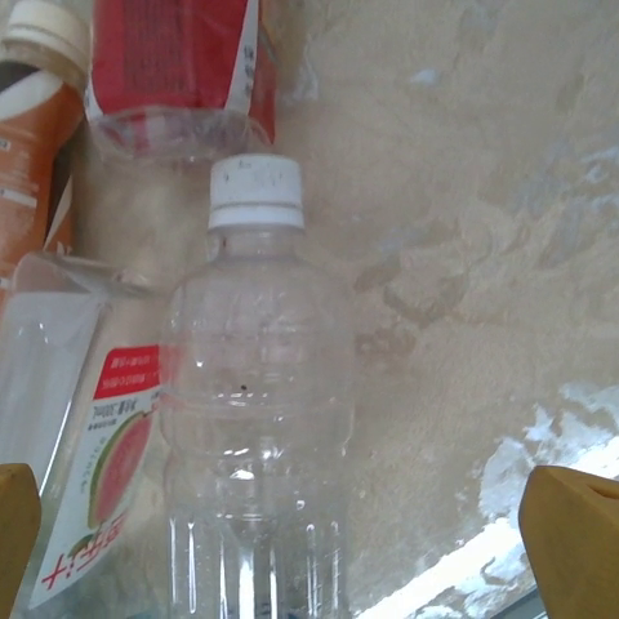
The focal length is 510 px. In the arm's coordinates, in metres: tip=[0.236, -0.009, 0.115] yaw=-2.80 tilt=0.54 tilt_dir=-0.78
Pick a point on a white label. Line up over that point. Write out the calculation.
White label: pixel (96, 502)
Going straight down, the gripper lands at: (345, 404)
Offset right in the image ≈ -0.080 m
Offset up in the image ≈ -0.032 m
Image right, in the arm's axes = (cos(yaw), sin(yaw)) = (cos(-2.80), sin(-2.80)) = (-0.942, -0.335)
Image up, in the arm's axes = (-sin(yaw), cos(yaw)) = (0.335, -0.942)
Move = offset right * image right + offset up * image up = -0.080 * (-0.942, -0.335) + (-0.032) * (0.335, -0.942) = (0.065, 0.057) m
Goal = tip + move = (0.236, -0.009) + (0.065, 0.057) = (0.301, 0.048) m
Length of the move = sqrt(0.065^2 + 0.057^2) = 0.086 m
Lined up before the move (within 0.02 m)? 0.086 >= 0.02, so no
